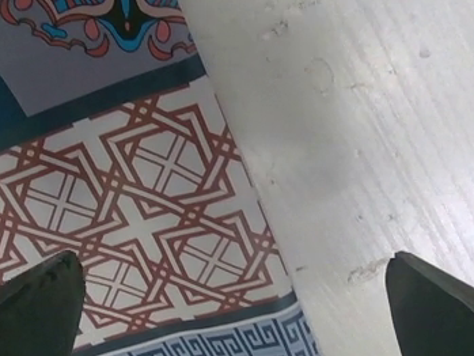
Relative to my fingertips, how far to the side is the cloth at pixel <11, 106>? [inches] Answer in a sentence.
Seen from the wrist camera, the cloth at pixel <11, 106> is offset from the fingertips by 2.6 in to the left.
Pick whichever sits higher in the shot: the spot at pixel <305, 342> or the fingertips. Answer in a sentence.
In the shot, the fingertips appear higher than the spot at pixel <305, 342>.
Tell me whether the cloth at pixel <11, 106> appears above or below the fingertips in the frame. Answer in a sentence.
In the frame, the cloth at pixel <11, 106> is above the fingertips.
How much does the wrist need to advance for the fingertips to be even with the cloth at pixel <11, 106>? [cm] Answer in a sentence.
The axial distance from the jaws to the cloth at pixel <11, 106> is 3.7 cm.
